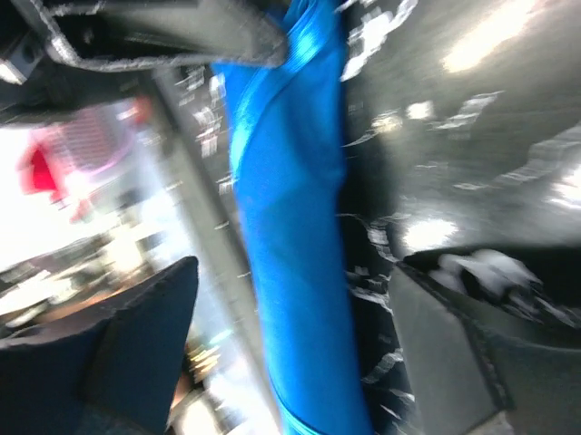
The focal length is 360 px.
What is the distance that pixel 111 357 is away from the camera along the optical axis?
3.18 inches

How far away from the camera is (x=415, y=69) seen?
110 mm

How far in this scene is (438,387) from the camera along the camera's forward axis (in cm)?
9.7

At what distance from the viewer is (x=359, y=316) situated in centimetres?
18.7

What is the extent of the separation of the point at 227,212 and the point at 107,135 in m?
0.526

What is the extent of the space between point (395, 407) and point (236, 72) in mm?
184

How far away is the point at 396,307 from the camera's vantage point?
0.452ft

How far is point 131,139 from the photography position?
1.757ft

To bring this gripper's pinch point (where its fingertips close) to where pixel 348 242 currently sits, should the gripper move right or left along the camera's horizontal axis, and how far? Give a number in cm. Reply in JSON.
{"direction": "right", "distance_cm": 2.8}

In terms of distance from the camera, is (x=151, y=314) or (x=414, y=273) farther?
(x=414, y=273)

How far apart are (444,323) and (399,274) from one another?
0.041m

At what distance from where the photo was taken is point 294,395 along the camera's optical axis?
17.8 centimetres

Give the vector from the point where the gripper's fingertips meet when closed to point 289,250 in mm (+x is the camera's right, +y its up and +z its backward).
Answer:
(0, 7, -8)

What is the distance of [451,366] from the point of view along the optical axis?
0.290 ft

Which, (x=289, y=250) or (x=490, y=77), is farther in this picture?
(x=289, y=250)

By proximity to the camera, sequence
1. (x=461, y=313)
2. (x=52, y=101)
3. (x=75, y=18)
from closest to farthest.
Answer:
(x=461, y=313) < (x=75, y=18) < (x=52, y=101)

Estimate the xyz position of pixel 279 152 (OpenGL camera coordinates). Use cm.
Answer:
(-0.6, 2.8, -14.6)

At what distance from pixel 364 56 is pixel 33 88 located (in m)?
0.315

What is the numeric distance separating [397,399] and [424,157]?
0.134 m

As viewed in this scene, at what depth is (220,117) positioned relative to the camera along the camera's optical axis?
0.801 ft

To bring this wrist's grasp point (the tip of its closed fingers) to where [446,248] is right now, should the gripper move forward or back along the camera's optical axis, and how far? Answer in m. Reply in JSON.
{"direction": "back", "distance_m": 0.024}

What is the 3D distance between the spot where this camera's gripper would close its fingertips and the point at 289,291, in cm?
1.9

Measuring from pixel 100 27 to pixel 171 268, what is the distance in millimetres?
92

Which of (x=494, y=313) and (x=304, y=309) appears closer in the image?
(x=494, y=313)

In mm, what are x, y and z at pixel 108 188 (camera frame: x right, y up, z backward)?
(-381, 69, -725)

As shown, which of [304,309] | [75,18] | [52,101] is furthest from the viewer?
[52,101]

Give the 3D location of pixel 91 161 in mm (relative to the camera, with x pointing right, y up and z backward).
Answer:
(-375, 111, -652)
